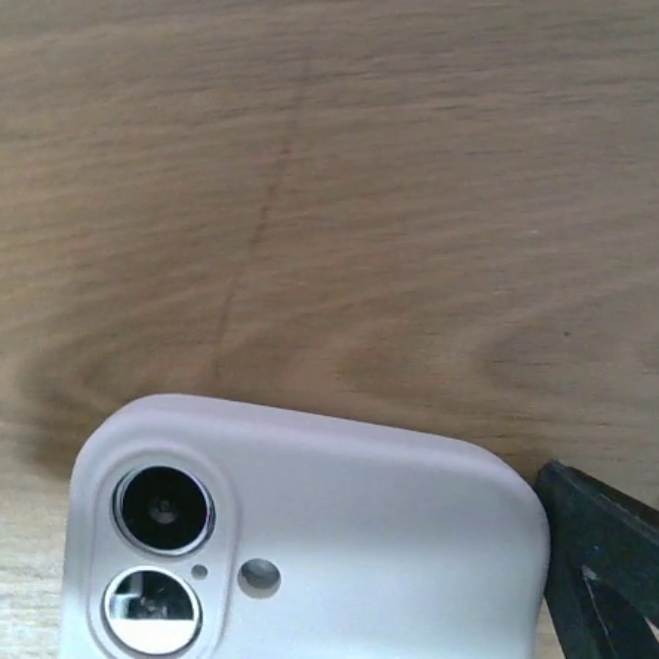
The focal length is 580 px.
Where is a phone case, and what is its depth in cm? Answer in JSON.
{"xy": [406, 539], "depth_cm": 8.8}
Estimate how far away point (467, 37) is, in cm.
8.9
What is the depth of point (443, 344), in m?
0.095
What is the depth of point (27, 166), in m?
0.100
